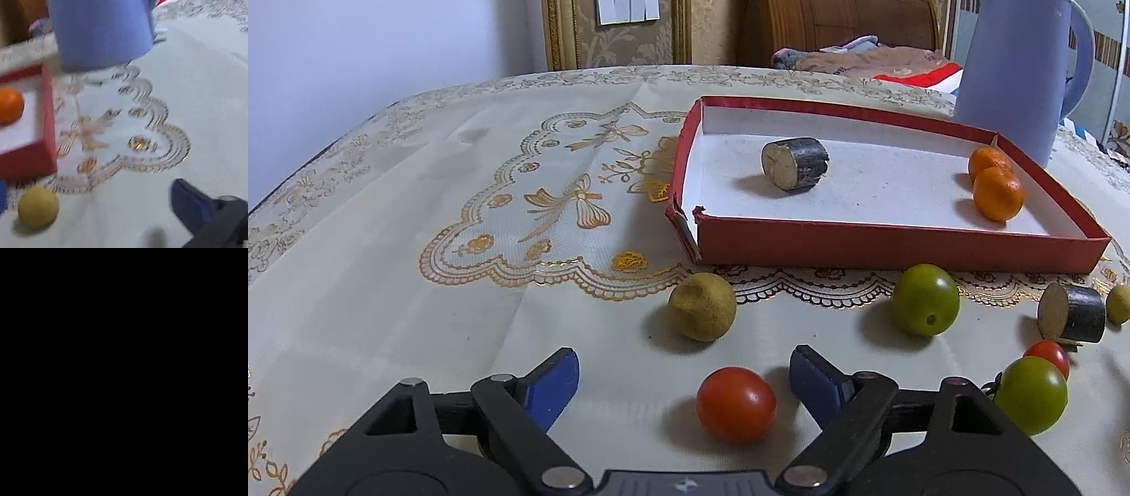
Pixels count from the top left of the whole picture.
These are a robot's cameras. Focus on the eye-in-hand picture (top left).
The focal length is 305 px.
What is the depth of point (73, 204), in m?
0.21
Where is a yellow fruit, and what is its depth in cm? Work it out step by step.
Location: (38, 208)
Opposite edges: (17, 208), (59, 208)
Size in the image = 59 - 17 = 42 px
Real size: about 2.8 cm
Depth = focal length * real size / size in the image = 305 * 2.8 / 42 = 20.3 cm
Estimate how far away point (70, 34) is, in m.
0.43
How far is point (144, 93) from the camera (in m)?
0.33
